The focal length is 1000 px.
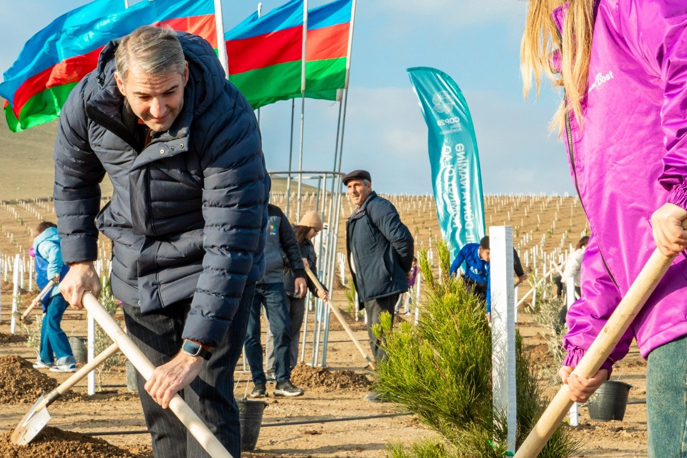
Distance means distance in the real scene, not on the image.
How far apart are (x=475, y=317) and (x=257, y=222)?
858 mm

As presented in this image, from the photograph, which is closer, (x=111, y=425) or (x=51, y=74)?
(x=111, y=425)

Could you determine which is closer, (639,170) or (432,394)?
(639,170)

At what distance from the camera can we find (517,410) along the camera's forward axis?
11.9 ft

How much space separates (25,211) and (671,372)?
245 feet

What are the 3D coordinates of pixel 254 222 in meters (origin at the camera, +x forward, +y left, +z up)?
(3.44, 0.31, 0.02)

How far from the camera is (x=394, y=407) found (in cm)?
900

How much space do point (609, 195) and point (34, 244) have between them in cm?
938

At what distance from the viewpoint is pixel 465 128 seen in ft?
34.2

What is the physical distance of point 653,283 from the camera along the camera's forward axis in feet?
7.25

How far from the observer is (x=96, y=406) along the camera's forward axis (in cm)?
888

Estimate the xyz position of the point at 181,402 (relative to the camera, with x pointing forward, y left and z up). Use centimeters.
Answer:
(326, 53, -57)

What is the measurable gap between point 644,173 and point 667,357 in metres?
0.41

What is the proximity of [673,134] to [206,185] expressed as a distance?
5.75 ft

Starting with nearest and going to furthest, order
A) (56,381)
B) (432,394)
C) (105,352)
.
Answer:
(432,394) → (105,352) → (56,381)

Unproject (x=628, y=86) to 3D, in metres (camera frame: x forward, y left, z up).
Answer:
(2.32, -0.66, 0.33)

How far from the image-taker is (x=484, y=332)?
141 inches

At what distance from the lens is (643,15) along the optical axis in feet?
7.37

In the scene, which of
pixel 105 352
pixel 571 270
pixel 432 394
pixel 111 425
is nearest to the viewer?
pixel 432 394

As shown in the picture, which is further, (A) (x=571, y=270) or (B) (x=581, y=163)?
(A) (x=571, y=270)

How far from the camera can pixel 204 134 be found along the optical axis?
3421 mm

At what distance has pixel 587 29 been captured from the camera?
8.02 ft

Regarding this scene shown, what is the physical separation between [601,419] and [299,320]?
3.16 metres
